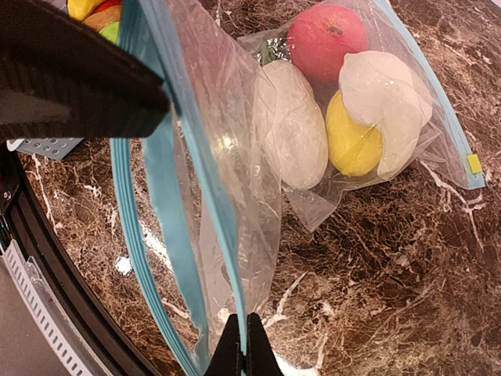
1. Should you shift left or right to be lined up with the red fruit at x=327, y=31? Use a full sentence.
From the hand's current position, the red fruit at x=327, y=31 is to the right.
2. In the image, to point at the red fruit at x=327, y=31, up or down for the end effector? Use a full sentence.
To point right at the red fruit at x=327, y=31, the image-frame shift for the gripper is up.
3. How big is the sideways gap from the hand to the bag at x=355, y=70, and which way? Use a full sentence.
To be in line with the bag at x=355, y=70, the fingertips should slide 3.1 in to the right.
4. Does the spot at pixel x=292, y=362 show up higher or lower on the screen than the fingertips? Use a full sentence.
In the image, the spot at pixel x=292, y=362 appears lower than the fingertips.
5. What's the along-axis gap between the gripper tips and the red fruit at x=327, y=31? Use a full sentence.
The fingertips would come level with the red fruit at x=327, y=31 after a forward move of 6.6 in.
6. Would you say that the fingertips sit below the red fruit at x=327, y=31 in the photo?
Yes.
